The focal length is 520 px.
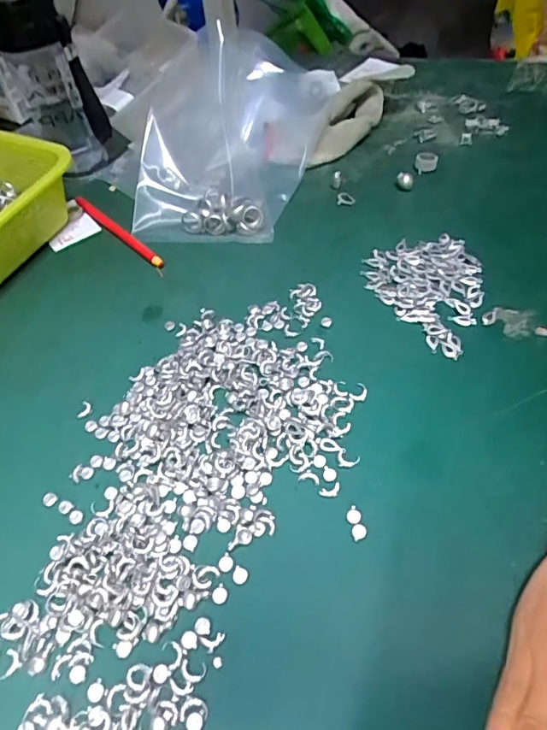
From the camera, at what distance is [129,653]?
297mm

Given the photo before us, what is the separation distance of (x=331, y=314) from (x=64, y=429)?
9.18 inches

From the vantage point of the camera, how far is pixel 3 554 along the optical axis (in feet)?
1.120

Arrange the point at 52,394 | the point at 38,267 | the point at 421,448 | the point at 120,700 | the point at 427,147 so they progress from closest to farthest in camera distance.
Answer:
the point at 120,700
the point at 421,448
the point at 52,394
the point at 38,267
the point at 427,147

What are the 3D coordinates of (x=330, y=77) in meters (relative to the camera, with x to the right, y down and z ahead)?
(0.082, -0.414, 0.749)

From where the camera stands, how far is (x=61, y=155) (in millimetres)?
519

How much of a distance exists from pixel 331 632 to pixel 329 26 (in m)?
1.807

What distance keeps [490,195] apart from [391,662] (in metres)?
0.449

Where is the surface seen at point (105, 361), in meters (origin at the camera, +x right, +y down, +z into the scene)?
(-0.141, -0.003, 0.439)

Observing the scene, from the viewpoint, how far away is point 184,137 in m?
0.588

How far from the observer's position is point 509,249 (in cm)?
47.6

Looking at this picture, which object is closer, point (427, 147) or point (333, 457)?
point (333, 457)

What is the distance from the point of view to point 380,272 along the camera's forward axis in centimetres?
47.2

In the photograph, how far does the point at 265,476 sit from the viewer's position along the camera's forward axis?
1.172 feet

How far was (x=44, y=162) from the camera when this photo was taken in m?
0.530

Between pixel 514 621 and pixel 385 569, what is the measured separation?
0.236ft

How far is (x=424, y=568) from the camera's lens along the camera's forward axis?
1.029 ft

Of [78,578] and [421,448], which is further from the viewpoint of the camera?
[421,448]

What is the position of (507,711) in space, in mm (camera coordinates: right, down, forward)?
(116, 171, 258)

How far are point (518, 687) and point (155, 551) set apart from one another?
21.3cm

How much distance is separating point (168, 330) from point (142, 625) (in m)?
0.236

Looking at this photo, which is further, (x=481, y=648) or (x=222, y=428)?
(x=222, y=428)

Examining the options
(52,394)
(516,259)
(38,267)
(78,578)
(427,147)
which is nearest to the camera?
(78,578)
